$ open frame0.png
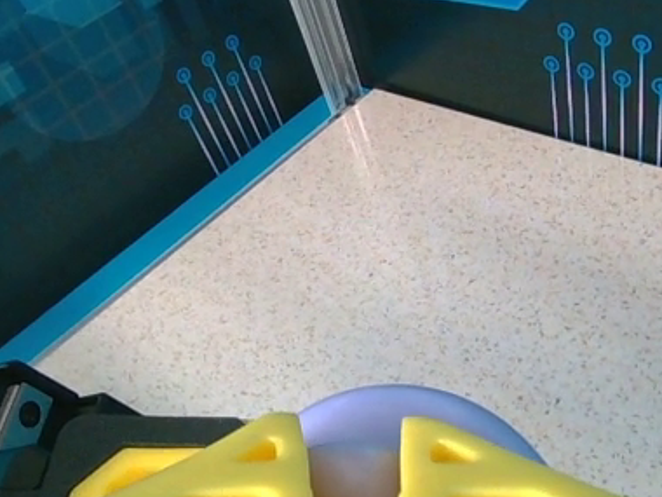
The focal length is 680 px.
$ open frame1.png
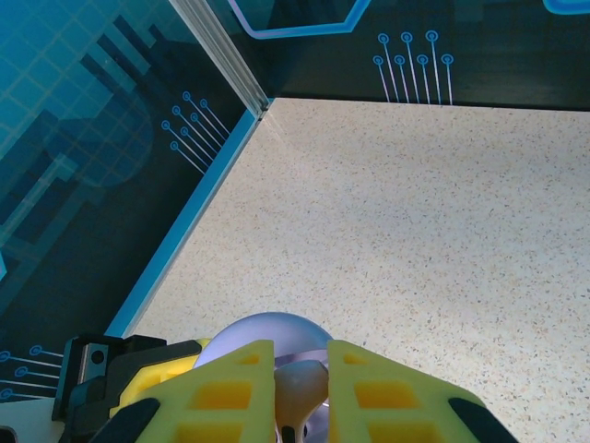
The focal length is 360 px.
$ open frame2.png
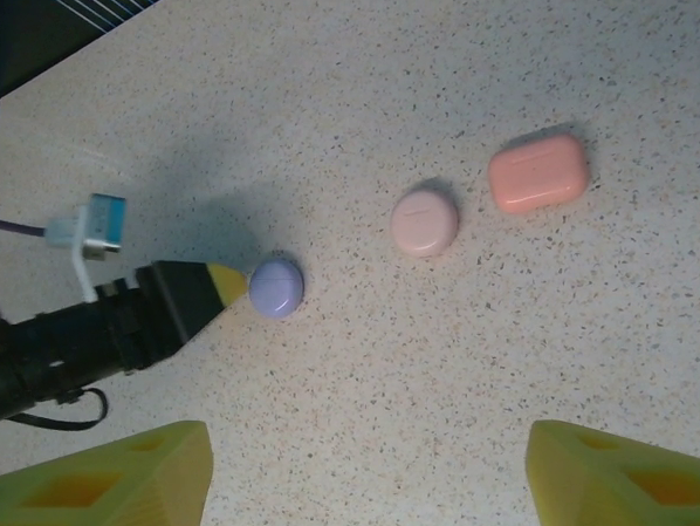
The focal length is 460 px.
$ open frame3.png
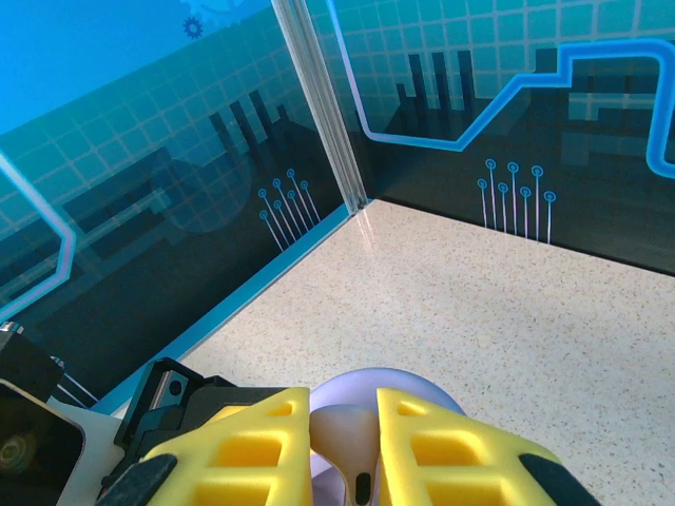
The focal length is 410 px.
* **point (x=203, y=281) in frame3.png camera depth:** 77.4 cm
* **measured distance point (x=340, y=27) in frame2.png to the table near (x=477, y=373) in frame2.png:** 31.9 cm
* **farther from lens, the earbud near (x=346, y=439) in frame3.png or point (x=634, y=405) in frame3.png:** point (x=634, y=405) in frame3.png
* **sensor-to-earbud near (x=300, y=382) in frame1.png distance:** 8.6 cm
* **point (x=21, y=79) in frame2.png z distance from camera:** 69.6 cm
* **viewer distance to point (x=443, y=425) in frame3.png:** 7.3 cm
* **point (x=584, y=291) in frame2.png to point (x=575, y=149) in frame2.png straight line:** 8.8 cm
